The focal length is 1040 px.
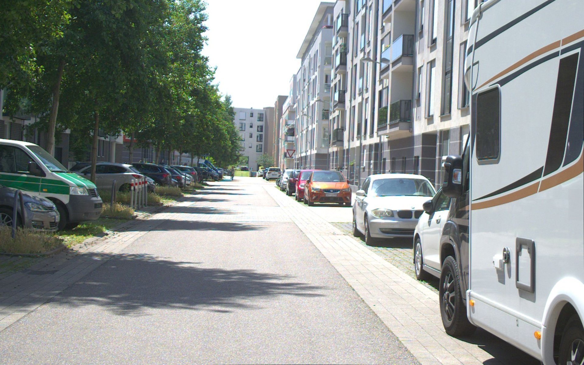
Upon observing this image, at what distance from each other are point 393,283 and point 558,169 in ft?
25.6

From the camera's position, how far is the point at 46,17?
64.8 ft

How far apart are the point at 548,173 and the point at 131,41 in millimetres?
23990

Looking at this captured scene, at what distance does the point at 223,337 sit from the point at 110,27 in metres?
20.4

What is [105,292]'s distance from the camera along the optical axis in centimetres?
1228

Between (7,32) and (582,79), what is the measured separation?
13.5 metres

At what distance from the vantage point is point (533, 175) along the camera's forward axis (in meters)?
6.57

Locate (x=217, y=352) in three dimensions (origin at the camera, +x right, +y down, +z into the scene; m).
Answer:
(-0.59, 1.41, 8.47)

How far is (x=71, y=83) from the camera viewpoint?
1244 inches

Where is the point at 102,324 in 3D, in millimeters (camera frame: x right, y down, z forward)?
(-1789, 1376, 9944)

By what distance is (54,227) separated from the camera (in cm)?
1864

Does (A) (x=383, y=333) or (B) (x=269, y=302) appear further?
(B) (x=269, y=302)

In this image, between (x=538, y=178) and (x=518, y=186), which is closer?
(x=538, y=178)

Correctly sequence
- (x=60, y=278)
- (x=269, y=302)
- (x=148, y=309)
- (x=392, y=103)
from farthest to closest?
(x=392, y=103) → (x=60, y=278) → (x=269, y=302) → (x=148, y=309)

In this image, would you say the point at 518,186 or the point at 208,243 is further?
the point at 208,243

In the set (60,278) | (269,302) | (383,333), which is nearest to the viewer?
(383,333)

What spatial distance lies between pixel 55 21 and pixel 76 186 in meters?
4.03

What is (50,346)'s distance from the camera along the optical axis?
858 centimetres

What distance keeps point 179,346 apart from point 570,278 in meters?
3.94

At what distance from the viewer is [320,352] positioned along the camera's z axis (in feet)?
28.1

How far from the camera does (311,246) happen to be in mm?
19645

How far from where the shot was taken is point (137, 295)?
12209 mm

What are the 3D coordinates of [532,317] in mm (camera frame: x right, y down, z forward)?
(1541, 877, 6630)
